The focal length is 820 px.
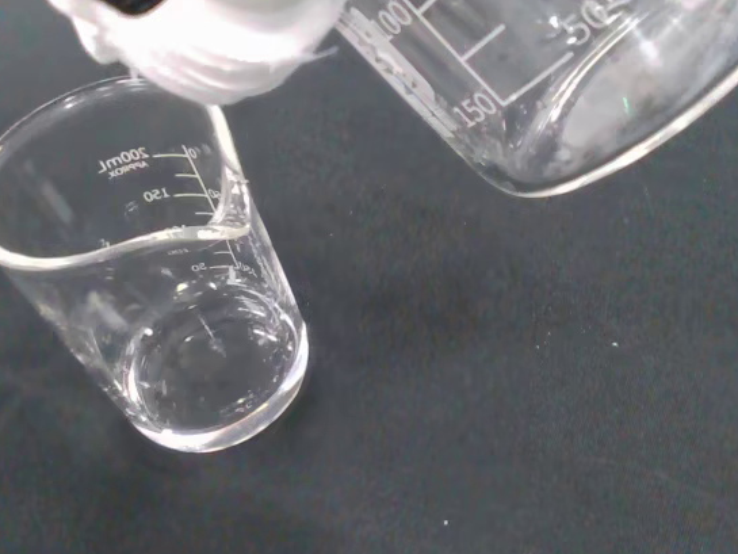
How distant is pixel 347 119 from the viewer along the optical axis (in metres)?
0.350

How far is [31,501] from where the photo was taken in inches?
10.19

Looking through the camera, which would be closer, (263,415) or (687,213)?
(263,415)

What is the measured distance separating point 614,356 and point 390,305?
7.5cm

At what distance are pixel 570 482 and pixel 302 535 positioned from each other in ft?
0.253

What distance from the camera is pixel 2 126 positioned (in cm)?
38.4

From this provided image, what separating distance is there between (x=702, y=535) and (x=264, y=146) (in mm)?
219

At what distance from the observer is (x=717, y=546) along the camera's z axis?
0.219m

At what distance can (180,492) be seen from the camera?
0.829 ft

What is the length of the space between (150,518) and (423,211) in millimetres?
142

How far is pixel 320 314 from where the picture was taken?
0.287m

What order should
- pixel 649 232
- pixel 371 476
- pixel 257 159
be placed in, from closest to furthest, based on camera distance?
pixel 371 476, pixel 649 232, pixel 257 159

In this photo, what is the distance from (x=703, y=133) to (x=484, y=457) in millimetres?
155

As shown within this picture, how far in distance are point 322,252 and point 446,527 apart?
113mm

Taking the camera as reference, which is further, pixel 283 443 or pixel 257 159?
pixel 257 159

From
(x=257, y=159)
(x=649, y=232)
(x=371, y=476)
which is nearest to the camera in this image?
(x=371, y=476)

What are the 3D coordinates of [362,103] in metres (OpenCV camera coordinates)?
(-0.003, -0.075, 0.355)

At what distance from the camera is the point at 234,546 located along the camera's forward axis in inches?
9.41

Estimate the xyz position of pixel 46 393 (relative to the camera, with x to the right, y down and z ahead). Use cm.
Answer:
(-11.0, 4.0, 28.4)

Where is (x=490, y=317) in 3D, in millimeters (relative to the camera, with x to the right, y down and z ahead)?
(40, 13, 275)

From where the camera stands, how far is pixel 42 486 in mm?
261

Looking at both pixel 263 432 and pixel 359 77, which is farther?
pixel 359 77

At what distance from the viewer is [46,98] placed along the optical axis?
1.291 feet
